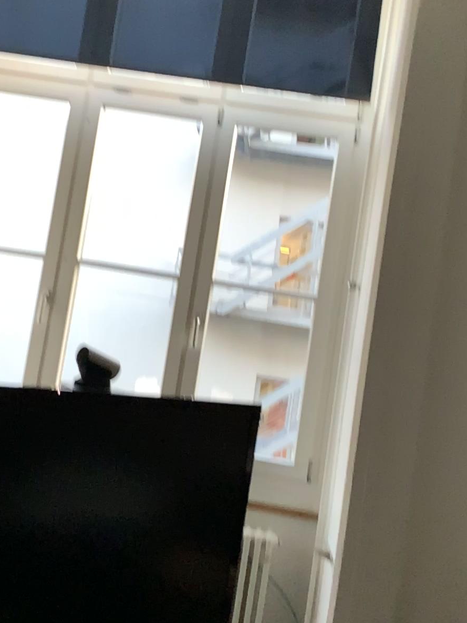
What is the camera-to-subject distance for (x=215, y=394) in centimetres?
376

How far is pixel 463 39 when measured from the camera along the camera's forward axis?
3149 millimetres

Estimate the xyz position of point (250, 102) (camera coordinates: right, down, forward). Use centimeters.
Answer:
(8, -91, 358)

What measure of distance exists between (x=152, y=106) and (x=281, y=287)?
3.28 feet

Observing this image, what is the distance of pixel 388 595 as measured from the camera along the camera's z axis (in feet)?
10.3

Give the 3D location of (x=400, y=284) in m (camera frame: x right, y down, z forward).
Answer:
(0.62, -0.10, 3.16)

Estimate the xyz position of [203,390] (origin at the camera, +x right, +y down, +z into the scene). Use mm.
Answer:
(-134, 347, 3750)

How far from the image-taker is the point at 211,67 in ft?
11.4

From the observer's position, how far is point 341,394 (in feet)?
11.5

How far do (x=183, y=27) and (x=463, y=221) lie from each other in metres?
1.45

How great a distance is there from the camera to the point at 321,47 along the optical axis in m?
3.51

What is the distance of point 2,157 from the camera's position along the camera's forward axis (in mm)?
4437

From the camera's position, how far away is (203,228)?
12.2 ft

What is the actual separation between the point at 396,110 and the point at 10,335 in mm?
1900

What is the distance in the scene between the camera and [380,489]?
3.15 m
